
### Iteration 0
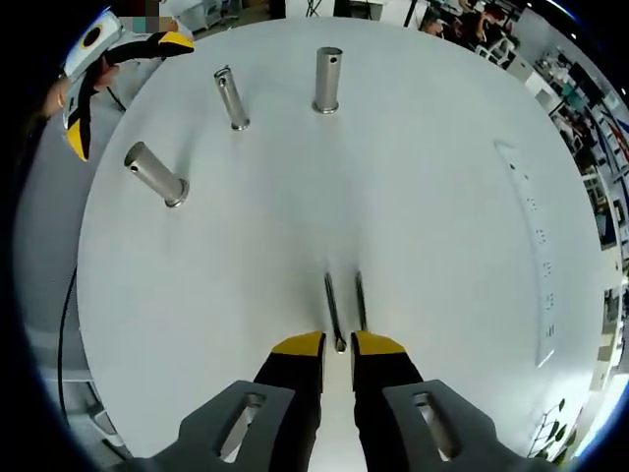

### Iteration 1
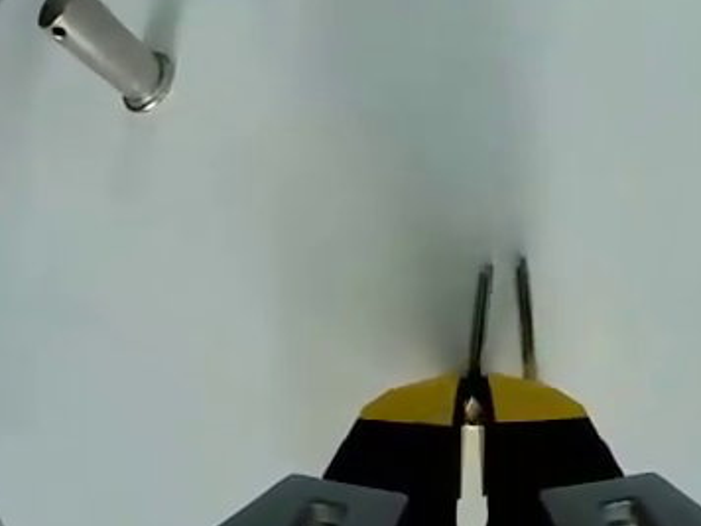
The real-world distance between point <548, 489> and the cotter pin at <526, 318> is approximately 7.1 centimetres.
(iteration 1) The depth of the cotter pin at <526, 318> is 12.1 centimetres.
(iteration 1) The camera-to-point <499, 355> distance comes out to 12.4 centimetres.
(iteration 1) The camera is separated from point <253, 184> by 14.0 centimetres.
